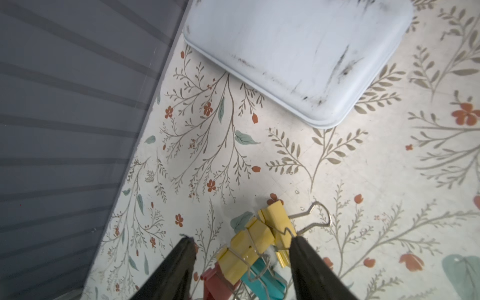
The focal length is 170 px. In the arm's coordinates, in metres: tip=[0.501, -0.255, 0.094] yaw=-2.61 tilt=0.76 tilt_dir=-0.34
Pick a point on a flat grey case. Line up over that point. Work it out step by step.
Flat grey case: pixel (299, 52)
Where the gripper would land: (275, 218)
Gap right in the picture: about 0.027 m
Gap up in the picture: about 0.122 m
Picture right, in the arm's axes = (cos(yaw), sin(yaw)) = (cos(-2.61), sin(-2.61)) = (-0.862, -0.507)
Picture up, in the arm's axes = (-sin(yaw), cos(yaw)) = (0.507, -0.862)
Move = gap right * picture right + gap up * picture up = 0.027 * (-0.862, -0.507) + 0.122 * (0.507, -0.862) = (0.039, -0.119) m
Goal = tip + move = (0.501, -0.255) + (0.039, -0.119) = (0.540, -0.374) m
Length of the move = sqrt(0.039^2 + (-0.119)^2) = 0.125 m
Lined up already (within 0.02 m)? 0.125 >= 0.02, so no
